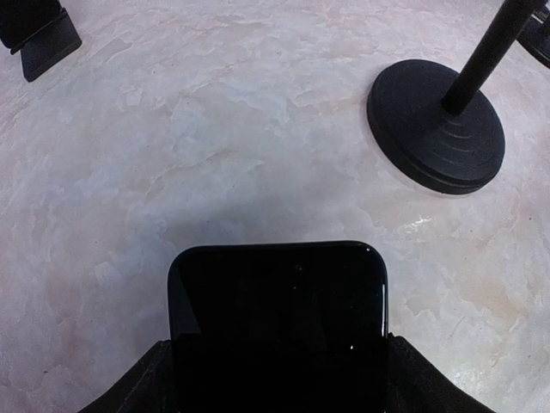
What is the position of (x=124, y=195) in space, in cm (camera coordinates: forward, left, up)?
(17.4, 9.5, 0.7)

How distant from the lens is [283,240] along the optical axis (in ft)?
0.55

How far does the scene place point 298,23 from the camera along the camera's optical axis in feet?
0.77

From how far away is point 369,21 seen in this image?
24.1 centimetres

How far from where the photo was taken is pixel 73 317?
0.480 ft

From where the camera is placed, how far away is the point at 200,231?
0.17m

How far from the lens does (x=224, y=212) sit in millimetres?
172

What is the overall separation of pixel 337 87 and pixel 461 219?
12.6 centimetres

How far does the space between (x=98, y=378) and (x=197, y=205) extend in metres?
0.12

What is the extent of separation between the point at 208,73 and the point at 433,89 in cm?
16.5

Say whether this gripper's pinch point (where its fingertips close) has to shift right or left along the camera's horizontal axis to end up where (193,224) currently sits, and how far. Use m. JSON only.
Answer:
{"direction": "left", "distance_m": 0.048}

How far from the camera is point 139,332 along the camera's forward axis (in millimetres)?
146

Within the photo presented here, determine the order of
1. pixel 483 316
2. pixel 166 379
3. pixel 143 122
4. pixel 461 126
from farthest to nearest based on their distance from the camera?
pixel 143 122 > pixel 461 126 > pixel 483 316 > pixel 166 379

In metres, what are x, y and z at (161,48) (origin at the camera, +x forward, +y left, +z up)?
(0.223, 0.098, 0.135)

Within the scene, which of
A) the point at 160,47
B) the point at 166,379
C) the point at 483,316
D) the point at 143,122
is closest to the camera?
the point at 166,379

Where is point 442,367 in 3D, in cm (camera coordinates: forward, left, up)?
(14.0, -9.6, -9.2)

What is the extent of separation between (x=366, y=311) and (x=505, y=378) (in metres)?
0.15

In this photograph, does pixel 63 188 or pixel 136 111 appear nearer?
pixel 63 188

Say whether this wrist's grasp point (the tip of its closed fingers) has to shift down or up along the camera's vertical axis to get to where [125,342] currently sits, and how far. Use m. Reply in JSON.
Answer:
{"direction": "down", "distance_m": 0.025}

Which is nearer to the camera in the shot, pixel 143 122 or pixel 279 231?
pixel 279 231

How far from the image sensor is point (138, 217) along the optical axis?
17.0 centimetres

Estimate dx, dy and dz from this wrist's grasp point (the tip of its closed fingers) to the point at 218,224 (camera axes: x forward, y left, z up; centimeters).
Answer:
(7.5, 3.3, 4.1)

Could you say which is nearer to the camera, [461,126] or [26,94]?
[461,126]

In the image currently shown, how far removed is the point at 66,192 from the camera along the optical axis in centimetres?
17.5

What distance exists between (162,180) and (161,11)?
19.5 centimetres

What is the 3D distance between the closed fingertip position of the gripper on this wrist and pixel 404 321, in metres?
0.09

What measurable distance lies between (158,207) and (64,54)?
0.700 ft
